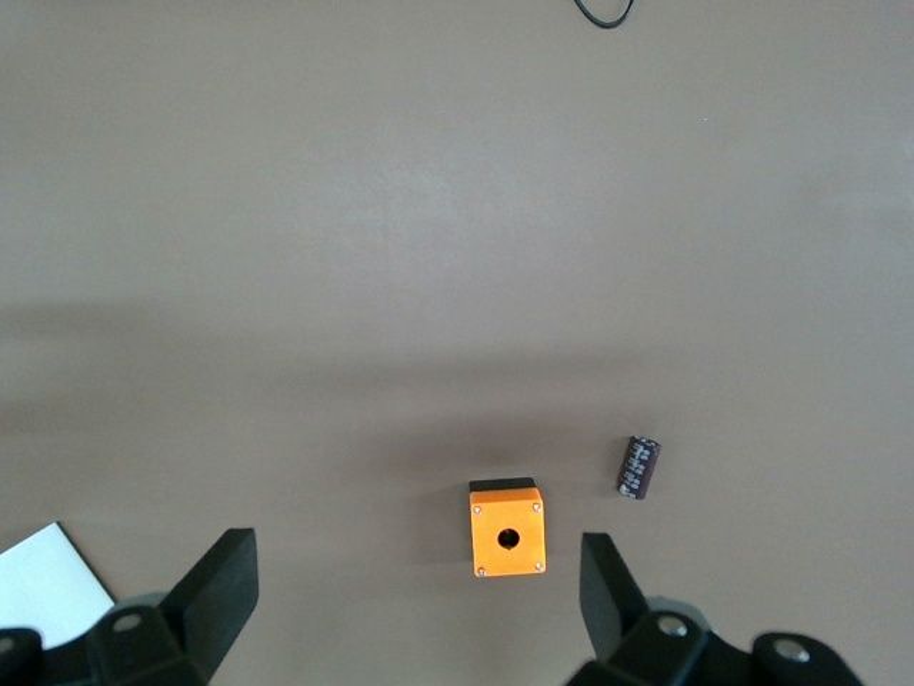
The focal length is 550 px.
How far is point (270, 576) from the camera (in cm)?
61.8
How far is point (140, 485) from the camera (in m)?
0.601
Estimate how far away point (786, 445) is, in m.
0.608
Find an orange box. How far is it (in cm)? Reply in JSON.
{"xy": [506, 506], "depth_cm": 54.9}
